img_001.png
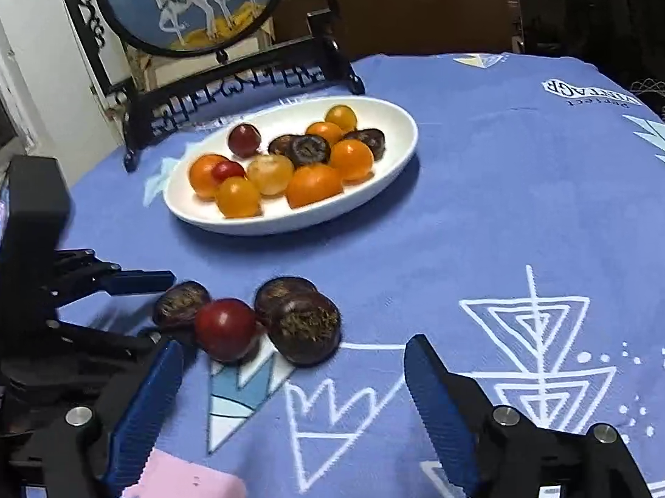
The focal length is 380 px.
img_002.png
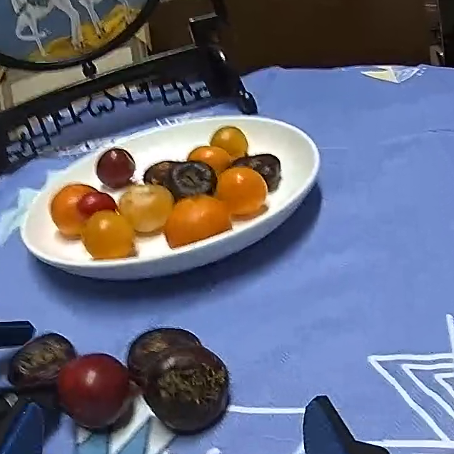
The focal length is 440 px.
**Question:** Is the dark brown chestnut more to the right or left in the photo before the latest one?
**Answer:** left

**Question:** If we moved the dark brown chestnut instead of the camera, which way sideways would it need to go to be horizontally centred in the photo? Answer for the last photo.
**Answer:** right

